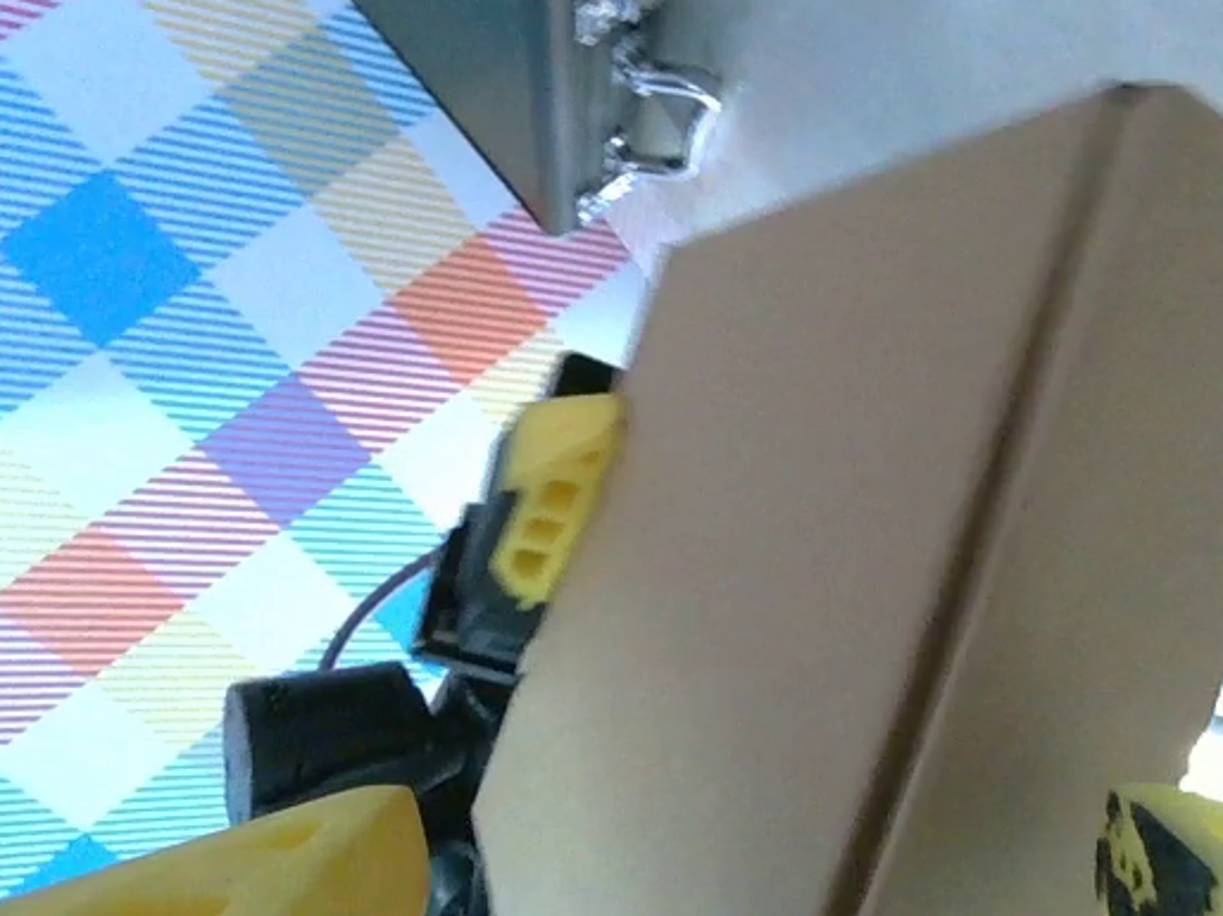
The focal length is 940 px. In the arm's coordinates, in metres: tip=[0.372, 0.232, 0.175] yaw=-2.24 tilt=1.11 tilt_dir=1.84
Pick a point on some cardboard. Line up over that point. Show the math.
Cardboard: at (974, 417)
Spot straight below the gripper: (1107, 512)
Offset right in the picture ~ -0.017 m
Offset up in the picture ~ 0.001 m
Picture right, in the arm's axes = (cos(yaw), sin(yaw)) = (cos(-2.24), sin(-2.24)) = (-0.620, -0.784)
Picture up, in the arm's axes = (-sin(yaw), cos(yaw)) = (0.784, -0.620)
Move = offset right * picture right + offset up * picture up = -0.017 * (-0.620, -0.784) + 0.001 * (0.784, -0.620) = (0.011, 0.013) m
New position = tip + move = (0.372, 0.232) + (0.011, 0.013) = (0.383, 0.245) m
Distance to move = sqrt(0.011**2 + 0.013**2) = 0.017 m
Lined up already (within 0.02 m)? 0.017 < 0.02, so yes
